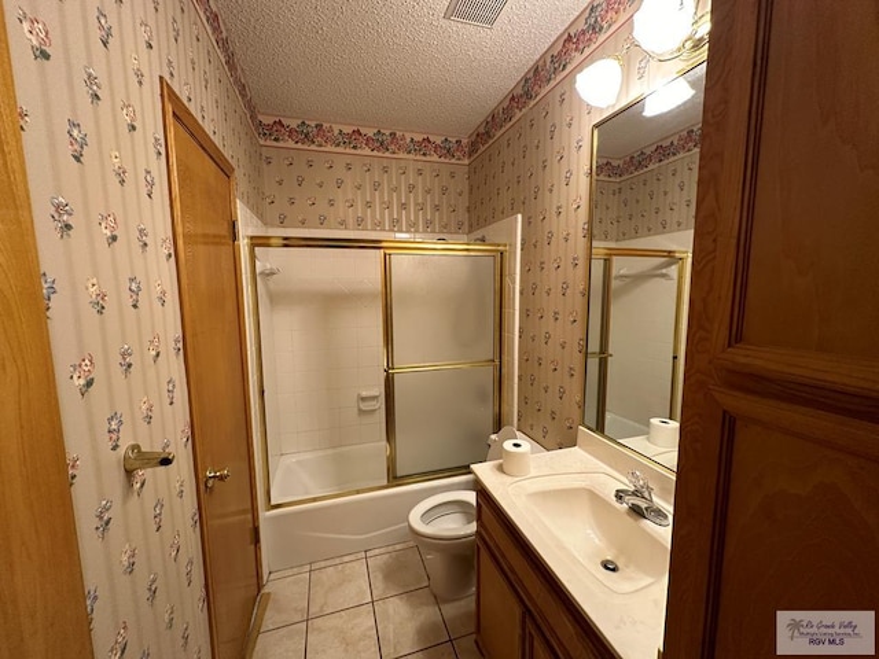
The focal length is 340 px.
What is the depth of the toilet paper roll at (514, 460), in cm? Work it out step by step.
Edges: (516, 438), (516, 477)
Physical size ≈ 14.7 cm
Size in the image = 477 - 438 = 39 px
Distance = focal length × physical size / size in the image = 340 × 14.7 / 39 = 128.2 cm
